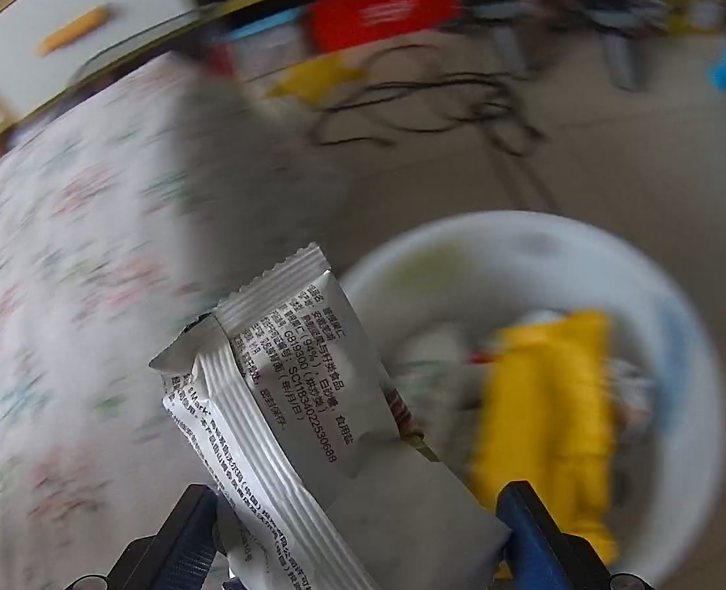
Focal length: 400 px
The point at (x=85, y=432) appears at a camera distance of 7.7 inches.
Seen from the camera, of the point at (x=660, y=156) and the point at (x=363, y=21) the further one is the point at (x=363, y=21).
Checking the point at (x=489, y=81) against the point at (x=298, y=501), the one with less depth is the point at (x=298, y=501).
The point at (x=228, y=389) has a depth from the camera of 3.7 inches.
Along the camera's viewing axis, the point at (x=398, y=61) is 29.3 inches out.
